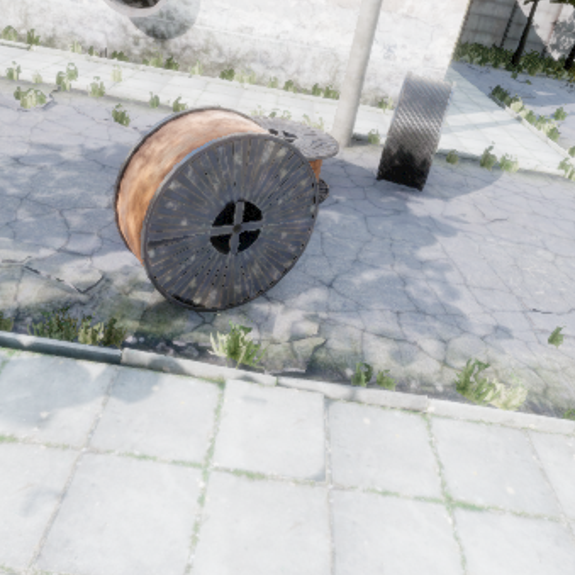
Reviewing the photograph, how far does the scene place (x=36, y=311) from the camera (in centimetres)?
566

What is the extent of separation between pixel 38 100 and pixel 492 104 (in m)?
15.7

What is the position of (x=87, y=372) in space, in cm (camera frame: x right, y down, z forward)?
(-187, 78, 507)

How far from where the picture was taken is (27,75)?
12324mm

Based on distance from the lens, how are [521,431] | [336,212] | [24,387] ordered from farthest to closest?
[336,212] → [521,431] → [24,387]

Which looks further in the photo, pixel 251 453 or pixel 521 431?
pixel 521 431

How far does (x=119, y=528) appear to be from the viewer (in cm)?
389

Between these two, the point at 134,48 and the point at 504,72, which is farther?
the point at 504,72

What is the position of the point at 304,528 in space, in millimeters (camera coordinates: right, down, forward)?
(122, 1791, 4149)

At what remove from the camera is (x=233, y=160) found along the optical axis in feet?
17.1

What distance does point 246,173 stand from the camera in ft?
17.7

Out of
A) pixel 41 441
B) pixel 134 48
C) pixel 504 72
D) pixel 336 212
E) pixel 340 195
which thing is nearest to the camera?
pixel 41 441

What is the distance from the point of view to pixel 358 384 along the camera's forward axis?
5590 mm

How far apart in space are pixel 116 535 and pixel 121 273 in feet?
11.0

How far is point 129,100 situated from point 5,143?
13.0 feet

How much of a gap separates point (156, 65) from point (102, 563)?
48.1ft

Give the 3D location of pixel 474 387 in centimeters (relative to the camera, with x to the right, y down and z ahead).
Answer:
(190, 101, 562)

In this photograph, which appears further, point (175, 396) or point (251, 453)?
point (175, 396)

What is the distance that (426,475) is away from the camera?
478 centimetres

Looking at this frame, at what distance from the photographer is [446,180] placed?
1153cm

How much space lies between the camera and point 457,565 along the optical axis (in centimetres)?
413

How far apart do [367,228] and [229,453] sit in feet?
16.9

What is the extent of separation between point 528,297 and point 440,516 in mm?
4340
